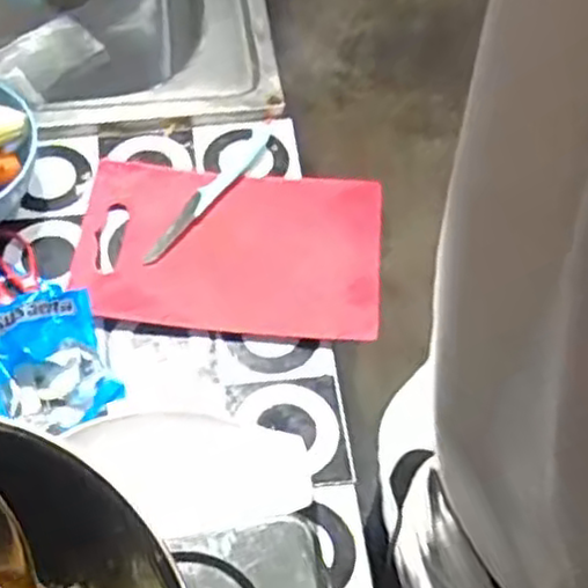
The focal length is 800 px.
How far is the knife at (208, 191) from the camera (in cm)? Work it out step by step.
Edges: (271, 132), (144, 260)
Real span across the line of sight ≈ 17.5 cm
Span in the image = √((271 - 144)² + (260 - 132)²) = 180 px
Distance = focal length · real span / span in the image = 800 · 17.5 / 180 = 77.8 cm
